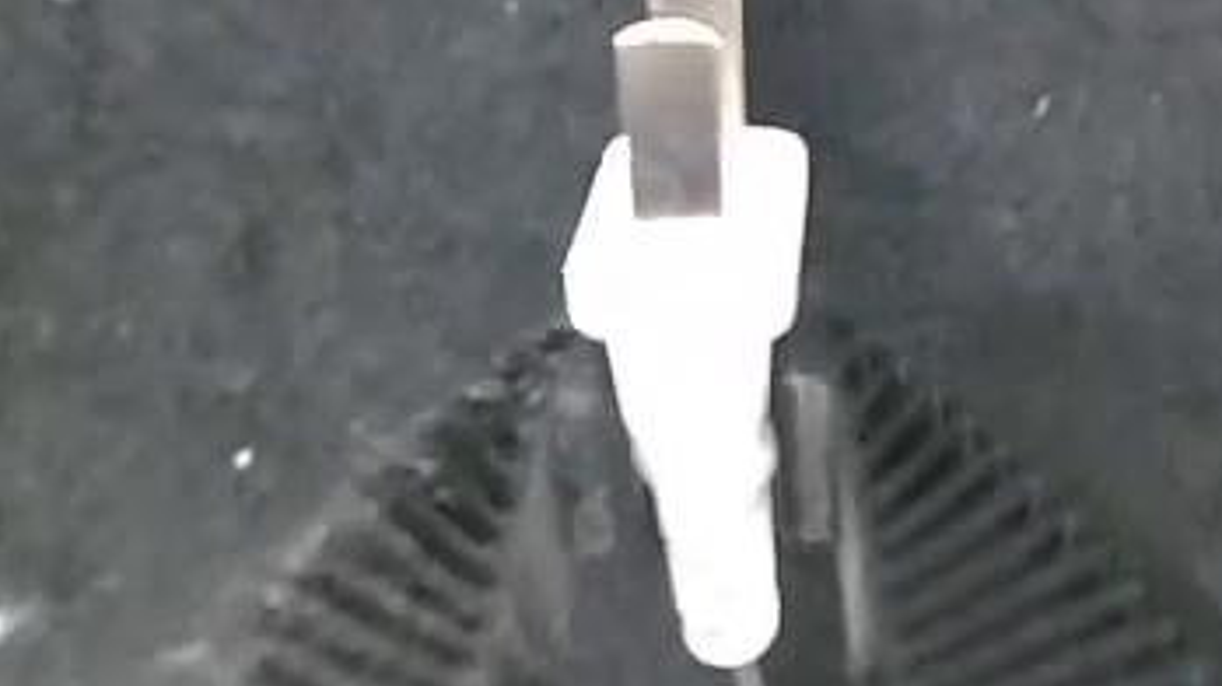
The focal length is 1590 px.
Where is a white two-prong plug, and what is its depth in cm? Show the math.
Pixel: (688, 250)
Edges: (566, 299), (793, 315)
Apparent size = sqrt((793 - 566)**2 + (315 - 299)**2) = 228 px
True size ~ 1.5 cm
Depth = focal length * true size / apparent size = 1590 * 1.5 / 228 = 10.5 cm
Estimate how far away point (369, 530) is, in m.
0.10
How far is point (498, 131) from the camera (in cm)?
11.3
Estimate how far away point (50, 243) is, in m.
0.11
